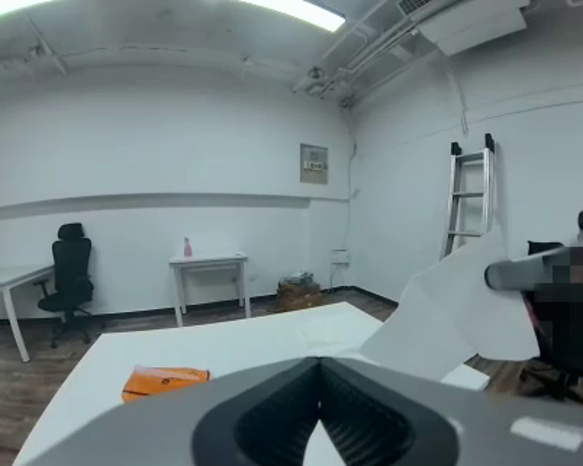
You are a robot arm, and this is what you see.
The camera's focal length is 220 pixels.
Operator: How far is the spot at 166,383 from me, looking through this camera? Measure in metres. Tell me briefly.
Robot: Around 0.28 m.
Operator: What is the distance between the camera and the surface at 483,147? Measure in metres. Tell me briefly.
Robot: Depth: 1.36 m.
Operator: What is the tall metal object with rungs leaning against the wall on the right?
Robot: A ladder
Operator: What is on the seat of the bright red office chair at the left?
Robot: The chair there is black, not red.
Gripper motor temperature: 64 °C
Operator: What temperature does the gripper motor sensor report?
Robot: The gripper motor temperature is 64 °C.
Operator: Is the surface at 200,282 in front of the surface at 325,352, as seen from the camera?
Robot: no
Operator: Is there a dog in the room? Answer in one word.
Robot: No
